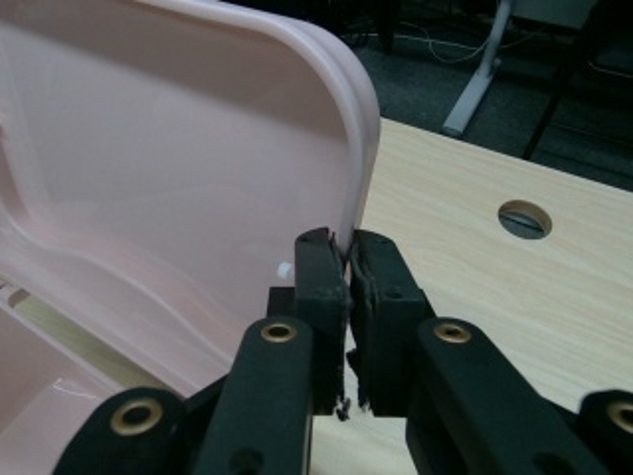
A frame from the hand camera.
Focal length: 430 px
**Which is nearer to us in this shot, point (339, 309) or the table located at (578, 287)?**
point (339, 309)

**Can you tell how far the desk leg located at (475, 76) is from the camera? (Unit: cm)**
163.7

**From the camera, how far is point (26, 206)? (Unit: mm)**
235

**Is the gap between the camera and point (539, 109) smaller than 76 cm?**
No

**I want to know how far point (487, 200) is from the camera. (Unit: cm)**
43.1

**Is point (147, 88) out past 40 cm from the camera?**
No

